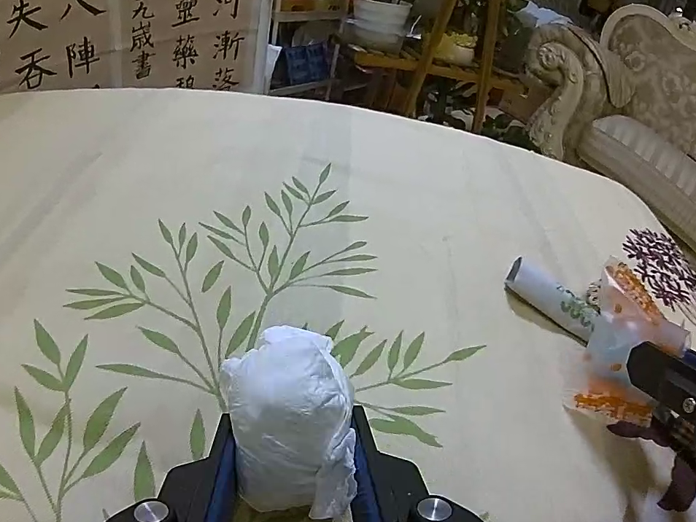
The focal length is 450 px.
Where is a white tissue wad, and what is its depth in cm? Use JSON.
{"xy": [287, 394], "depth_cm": 10.2}
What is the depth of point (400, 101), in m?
1.102
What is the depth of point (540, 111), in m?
1.315
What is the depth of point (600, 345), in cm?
16.0
